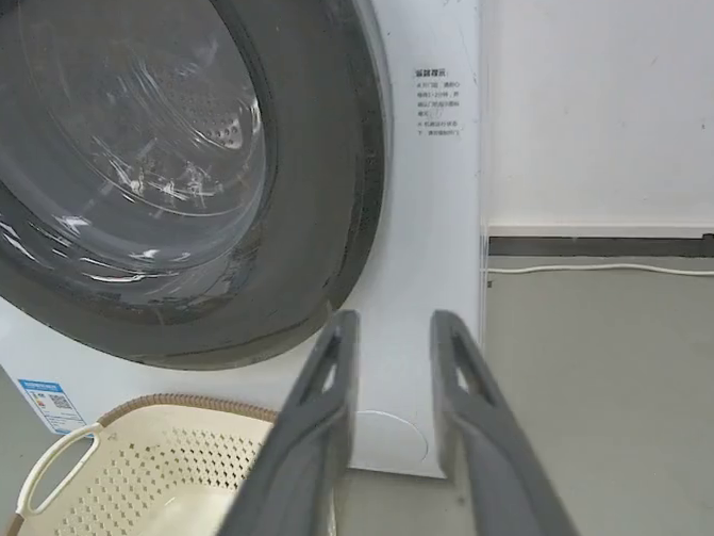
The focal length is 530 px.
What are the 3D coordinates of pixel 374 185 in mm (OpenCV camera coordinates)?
(11, -56, 357)

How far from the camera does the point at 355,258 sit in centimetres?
39.3

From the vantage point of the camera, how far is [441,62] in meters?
0.351

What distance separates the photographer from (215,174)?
0.480 m

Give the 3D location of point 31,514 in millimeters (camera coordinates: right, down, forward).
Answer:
(-326, 246, 513)

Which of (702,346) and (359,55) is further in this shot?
(702,346)

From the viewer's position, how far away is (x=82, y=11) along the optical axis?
433 millimetres

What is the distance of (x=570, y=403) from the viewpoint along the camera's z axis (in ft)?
2.349

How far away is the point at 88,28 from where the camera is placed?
441 mm

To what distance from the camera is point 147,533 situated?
62.9 centimetres

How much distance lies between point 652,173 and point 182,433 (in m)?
0.843

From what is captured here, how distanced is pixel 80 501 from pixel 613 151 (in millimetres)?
923

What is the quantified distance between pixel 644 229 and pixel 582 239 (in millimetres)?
106

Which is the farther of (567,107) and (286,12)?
(567,107)

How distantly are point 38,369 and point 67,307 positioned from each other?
204mm

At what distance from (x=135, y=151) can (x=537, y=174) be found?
687 mm

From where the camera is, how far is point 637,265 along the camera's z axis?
3.078ft

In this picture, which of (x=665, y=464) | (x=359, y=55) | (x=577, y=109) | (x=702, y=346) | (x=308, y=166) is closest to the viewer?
(x=359, y=55)

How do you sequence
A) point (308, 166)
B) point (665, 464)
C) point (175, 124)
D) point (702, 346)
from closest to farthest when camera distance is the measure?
point (308, 166)
point (175, 124)
point (665, 464)
point (702, 346)

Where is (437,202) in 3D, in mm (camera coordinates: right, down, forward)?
(62, -51, 408)

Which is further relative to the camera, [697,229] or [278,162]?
[697,229]

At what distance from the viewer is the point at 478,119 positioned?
1.206ft

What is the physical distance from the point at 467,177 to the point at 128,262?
1.123ft
